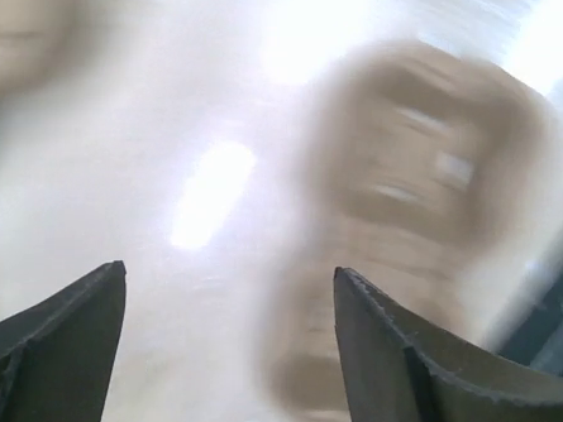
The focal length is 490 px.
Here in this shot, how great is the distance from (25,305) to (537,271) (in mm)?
332

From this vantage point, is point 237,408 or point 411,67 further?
point 237,408

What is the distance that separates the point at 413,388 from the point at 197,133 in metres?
0.24

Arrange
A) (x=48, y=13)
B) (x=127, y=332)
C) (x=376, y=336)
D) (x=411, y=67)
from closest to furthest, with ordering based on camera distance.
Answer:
(x=376, y=336) → (x=48, y=13) → (x=411, y=67) → (x=127, y=332)

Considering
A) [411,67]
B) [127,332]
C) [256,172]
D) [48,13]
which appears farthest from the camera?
[127,332]

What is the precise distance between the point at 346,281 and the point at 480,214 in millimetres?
178

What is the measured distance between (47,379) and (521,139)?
0.883 feet

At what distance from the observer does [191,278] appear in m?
0.32

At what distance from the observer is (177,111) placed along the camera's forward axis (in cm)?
29.9

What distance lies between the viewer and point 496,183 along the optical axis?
0.929 ft

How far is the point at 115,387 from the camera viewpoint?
342 mm

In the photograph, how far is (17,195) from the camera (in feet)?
1.06

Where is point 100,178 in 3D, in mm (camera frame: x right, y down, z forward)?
(-118, -21, 314)

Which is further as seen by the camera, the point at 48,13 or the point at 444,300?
the point at 444,300

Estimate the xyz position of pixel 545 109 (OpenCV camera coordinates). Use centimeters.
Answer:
(14.5, -5.6, 27.5)

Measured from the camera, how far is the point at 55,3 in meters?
0.25

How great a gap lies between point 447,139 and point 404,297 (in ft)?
0.30

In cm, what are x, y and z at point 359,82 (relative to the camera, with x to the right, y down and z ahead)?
(4.5, -7.4, 28.4)

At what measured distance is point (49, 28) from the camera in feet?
0.81

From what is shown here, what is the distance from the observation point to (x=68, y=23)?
28.0cm

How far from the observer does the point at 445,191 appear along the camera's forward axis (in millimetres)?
289

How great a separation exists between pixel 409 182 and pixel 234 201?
0.10 metres

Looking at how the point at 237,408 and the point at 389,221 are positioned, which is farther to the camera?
the point at 237,408
